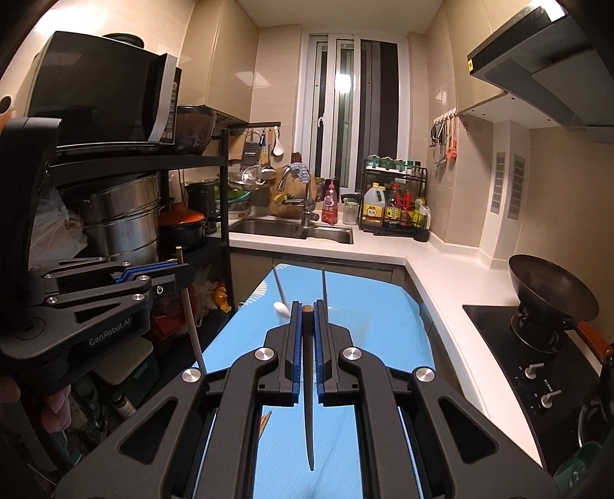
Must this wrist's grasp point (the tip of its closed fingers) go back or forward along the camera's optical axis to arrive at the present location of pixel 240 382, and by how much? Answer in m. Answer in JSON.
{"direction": "back", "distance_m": 0.068}

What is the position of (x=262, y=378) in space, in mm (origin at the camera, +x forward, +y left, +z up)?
(68, 14, -41)

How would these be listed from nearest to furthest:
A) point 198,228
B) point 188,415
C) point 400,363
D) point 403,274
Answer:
point 188,415 → point 400,363 → point 198,228 → point 403,274

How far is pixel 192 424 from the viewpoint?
46 mm

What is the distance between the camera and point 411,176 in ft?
4.143

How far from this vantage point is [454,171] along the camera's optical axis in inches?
35.64

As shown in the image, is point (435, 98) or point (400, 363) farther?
point (435, 98)

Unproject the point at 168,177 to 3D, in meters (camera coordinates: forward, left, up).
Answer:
(0.990, 0.692, 0.369)

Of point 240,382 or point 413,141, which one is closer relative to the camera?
point 240,382

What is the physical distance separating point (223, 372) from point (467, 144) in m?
1.225

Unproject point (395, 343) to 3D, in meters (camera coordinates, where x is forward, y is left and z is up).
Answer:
(0.520, -0.218, -0.226)

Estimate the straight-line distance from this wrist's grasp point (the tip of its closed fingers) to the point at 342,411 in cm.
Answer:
33.5

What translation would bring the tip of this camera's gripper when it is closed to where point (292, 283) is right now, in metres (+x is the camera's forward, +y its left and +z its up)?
(0.663, 0.047, -0.070)

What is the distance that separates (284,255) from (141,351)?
716 mm

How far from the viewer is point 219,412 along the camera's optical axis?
4.8 cm

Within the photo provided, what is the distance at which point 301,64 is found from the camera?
4.077 feet

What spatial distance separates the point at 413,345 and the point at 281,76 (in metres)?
1.686

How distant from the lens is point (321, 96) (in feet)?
4.561

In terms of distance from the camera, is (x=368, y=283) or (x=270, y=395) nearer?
(x=270, y=395)

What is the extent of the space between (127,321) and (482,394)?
51.1 cm

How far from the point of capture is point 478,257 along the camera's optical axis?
3.151 feet

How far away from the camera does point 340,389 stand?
62 mm

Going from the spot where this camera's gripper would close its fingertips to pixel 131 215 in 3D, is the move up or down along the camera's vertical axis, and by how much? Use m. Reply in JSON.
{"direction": "up", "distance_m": 0.139}

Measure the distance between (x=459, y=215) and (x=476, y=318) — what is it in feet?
2.075

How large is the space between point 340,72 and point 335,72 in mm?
36

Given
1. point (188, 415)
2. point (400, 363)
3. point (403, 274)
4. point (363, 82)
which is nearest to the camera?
point (188, 415)

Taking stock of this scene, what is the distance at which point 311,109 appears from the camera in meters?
1.436
